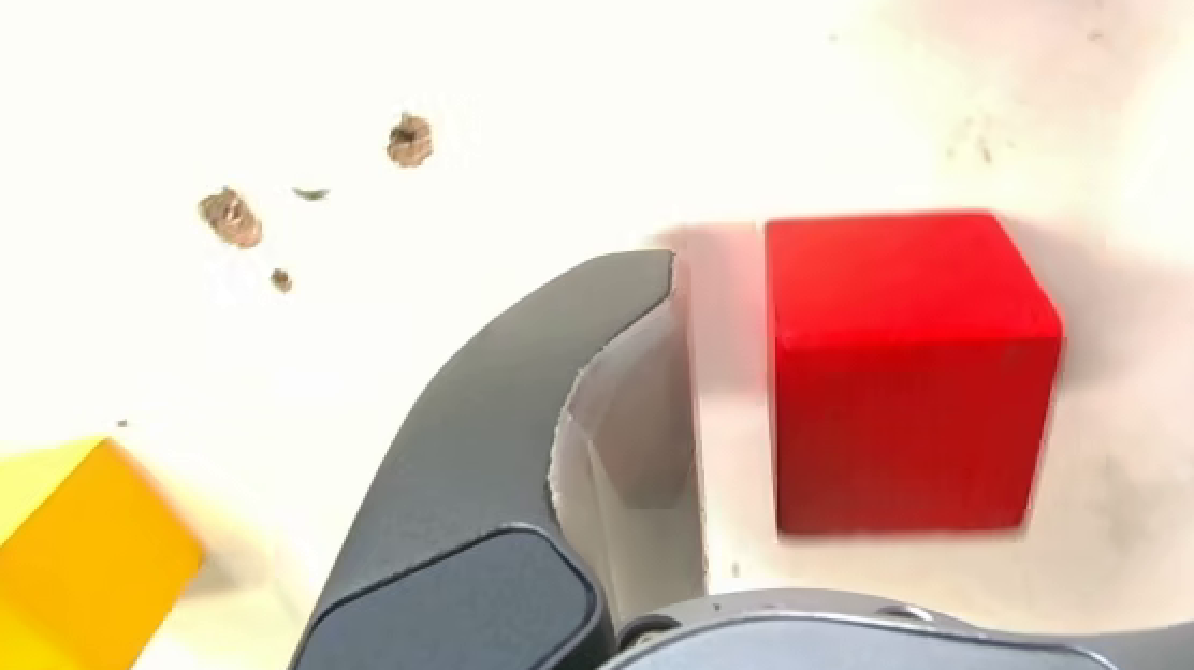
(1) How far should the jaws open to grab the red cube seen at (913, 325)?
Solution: 39 millimeters, roughly.
